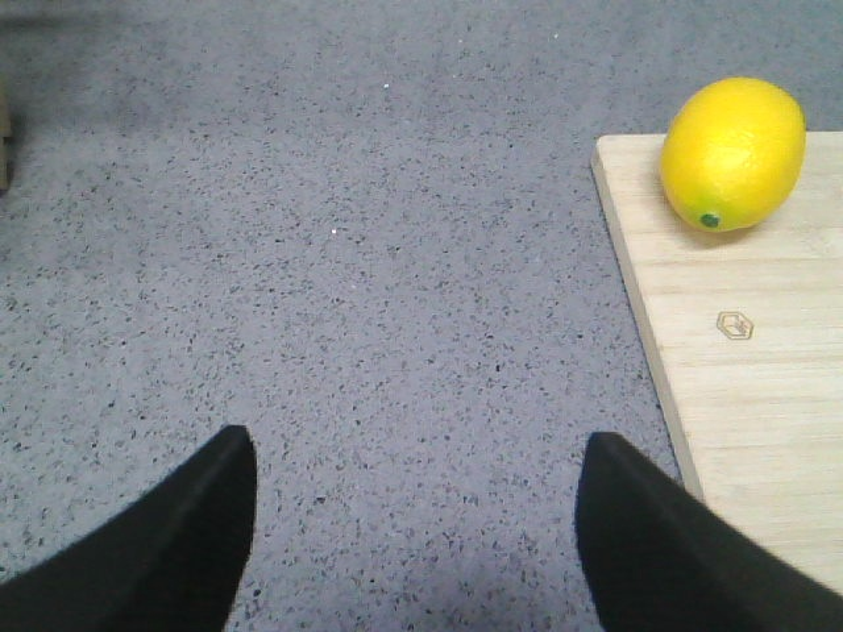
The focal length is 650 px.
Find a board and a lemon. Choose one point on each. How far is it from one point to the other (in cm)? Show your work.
Board: at (739, 310), depth ~ 31.9 cm
Lemon: at (733, 150), depth ~ 30.5 cm
Gap in the image plane ~ 7.5 cm
Depth gap = 31.9 - 30.5 = 1.4 cm
Straight-line distance = sqrt(gap in the image plane**2 + depth gap**2) = sqrt(7.5**2 + 1.4**2) = 7.6 cm
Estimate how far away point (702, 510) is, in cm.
8.9
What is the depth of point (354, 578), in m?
0.26
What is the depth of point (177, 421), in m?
0.30
